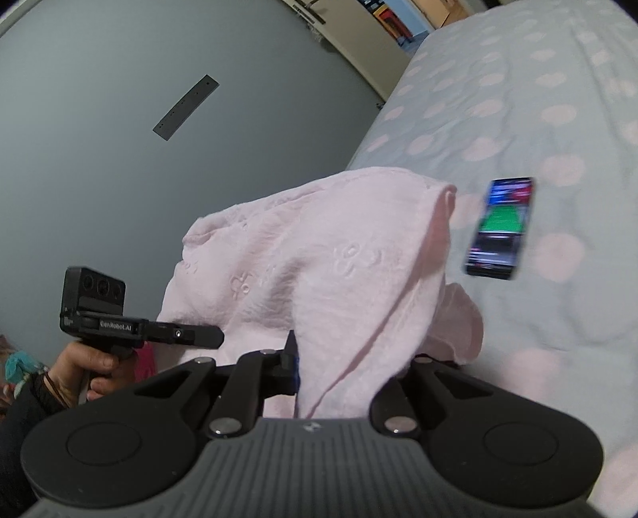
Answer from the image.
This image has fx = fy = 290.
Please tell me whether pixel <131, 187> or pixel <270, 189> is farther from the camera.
Pixel <270, 189>
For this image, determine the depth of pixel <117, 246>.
About 43.4 inches
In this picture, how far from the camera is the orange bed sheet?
Not in view
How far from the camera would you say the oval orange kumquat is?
Oval orange kumquat not visible
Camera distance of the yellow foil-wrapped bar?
Not found
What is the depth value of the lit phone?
About 13.8 inches
